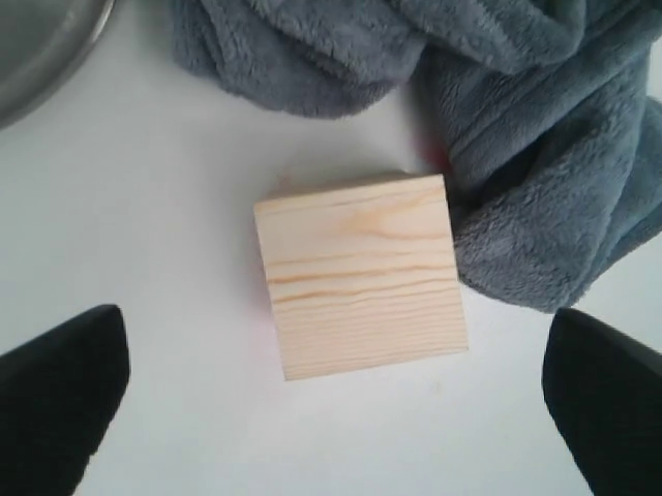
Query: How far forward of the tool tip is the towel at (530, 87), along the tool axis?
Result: 0.133 metres.
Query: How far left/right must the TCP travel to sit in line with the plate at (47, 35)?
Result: Looks like 0.147 metres to the left.
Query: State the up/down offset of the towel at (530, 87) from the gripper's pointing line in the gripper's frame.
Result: Go 0.053 metres up.
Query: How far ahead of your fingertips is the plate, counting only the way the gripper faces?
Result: Around 0.187 metres to go.
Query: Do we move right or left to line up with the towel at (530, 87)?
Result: Right, no doubt.
